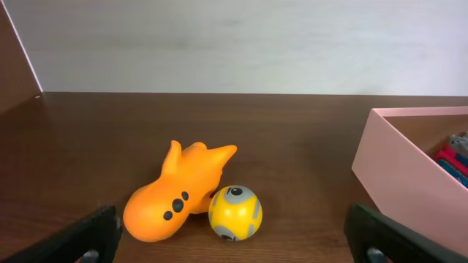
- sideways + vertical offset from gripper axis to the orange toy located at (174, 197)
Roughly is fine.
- Go 6 cm left and 10 cm down.
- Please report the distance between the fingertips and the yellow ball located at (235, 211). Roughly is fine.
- About 15 cm.
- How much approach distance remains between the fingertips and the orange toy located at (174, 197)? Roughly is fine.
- Around 12 cm to go.
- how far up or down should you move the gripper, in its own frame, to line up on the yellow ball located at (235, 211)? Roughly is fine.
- You'd move 10 cm down.
